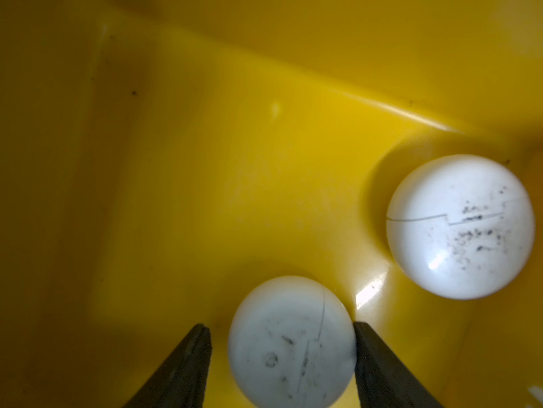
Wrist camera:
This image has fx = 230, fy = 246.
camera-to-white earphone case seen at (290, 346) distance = 0.078 metres
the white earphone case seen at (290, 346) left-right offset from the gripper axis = right by 0.003 metres
